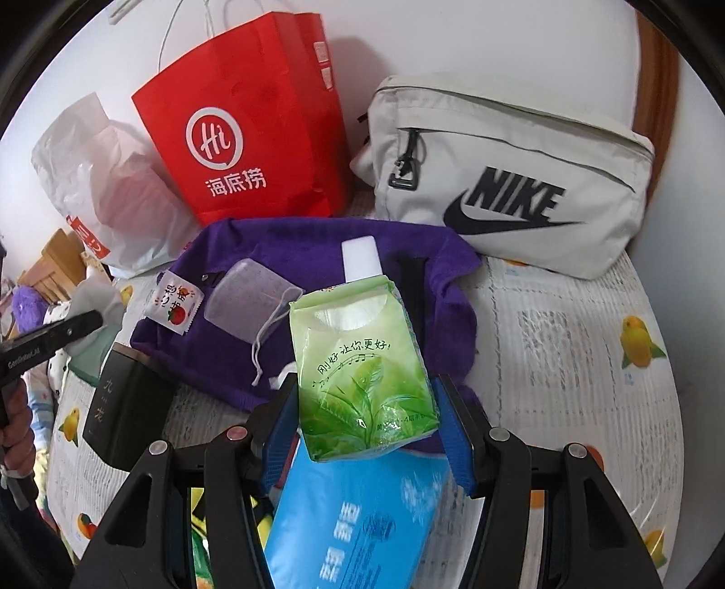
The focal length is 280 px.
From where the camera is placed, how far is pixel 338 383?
10.7 cm

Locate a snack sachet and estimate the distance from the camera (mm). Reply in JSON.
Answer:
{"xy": [177, 304], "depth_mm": 276}

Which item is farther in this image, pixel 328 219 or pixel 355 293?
pixel 328 219

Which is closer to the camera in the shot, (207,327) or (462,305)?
(462,305)

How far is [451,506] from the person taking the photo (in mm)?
155

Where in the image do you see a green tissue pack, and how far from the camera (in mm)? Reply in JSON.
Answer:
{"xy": [363, 363], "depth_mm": 110}

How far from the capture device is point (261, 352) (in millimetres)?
246

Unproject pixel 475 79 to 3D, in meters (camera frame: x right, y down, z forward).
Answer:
(0.104, -0.223, 0.188)

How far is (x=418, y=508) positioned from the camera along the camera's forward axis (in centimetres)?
11.6

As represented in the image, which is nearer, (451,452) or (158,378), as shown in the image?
(451,452)

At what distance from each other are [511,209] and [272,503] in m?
0.322

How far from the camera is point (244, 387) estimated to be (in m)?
0.227

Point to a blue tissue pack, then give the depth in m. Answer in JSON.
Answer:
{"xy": [354, 521], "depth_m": 0.114}

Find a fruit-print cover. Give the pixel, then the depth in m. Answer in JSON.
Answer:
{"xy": [567, 363], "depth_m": 0.200}

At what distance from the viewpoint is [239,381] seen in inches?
9.09

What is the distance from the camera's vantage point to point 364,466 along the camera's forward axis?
5.22 inches

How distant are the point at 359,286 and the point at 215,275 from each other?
0.279 metres

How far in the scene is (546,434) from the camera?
0.557 feet

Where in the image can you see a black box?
(123, 417)

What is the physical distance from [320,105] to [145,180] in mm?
288

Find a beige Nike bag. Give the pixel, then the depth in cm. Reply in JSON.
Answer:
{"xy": [508, 172], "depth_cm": 20.8}

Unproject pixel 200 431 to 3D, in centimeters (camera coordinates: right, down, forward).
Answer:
(-15.8, 11.6, 21.1)

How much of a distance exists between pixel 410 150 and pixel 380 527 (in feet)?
0.988
